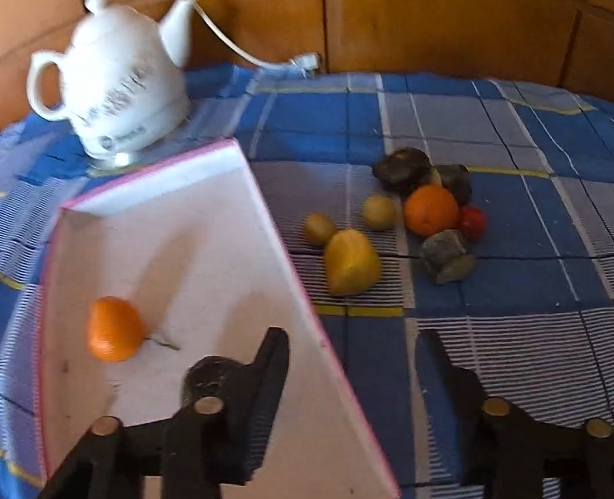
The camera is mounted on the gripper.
Please tell me the depth of the surface at [381, 178] as seen from the camera.
A: 103 millimetres
B: 61 millimetres
C: 174 millimetres
D: 295 millimetres

D

From where this photo was taken, how far away is the surface at [574, 0]?
A: 540 millimetres
B: 887 millimetres
C: 329 millimetres
D: 1456 millimetres

C

Depth-wise, the surface at [214, 244] or the surface at [496, 362]: which comes first?
A: the surface at [496, 362]
B: the surface at [214, 244]

A

Check if the surface at [348, 4] is closer to camera than the surface at [388, 168].
A: Yes
B: No

B

Say the depth of the surface at [257, 147].
A: 354 millimetres
B: 164 millimetres
C: 76 millimetres
D: 35 millimetres

A

What is the true 3D distance from the surface at [574, 0] to the surface at [388, 168]?
A: 455 millimetres
B: 254 millimetres

A

